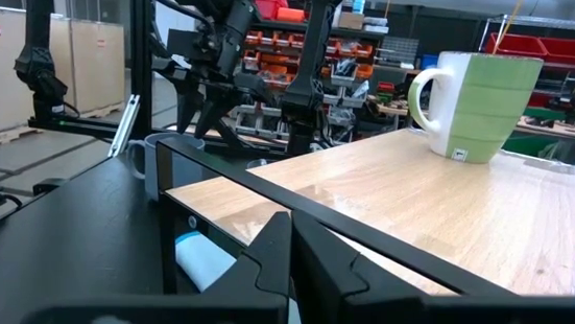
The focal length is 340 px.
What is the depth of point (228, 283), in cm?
6.2
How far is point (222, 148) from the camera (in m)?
0.743
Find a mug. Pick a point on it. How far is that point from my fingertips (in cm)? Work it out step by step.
Where the fingertips would meet: at (287, 223), depth ≈ 10.9 cm
Mug: at (484, 83), depth ≈ 29.9 cm
Ahead = object depth − fingertip depth = 29.9 − 10.9 = 19.0 cm
Right of the fingertips ≈ 19.5 cm
Down from the fingertips ≈ -9.2 cm
Total distance = √(ahead² + right² + down²) = √(19.0² + 19.5² + (-9.2)²) = 28.7 cm
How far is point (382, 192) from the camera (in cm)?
25.2
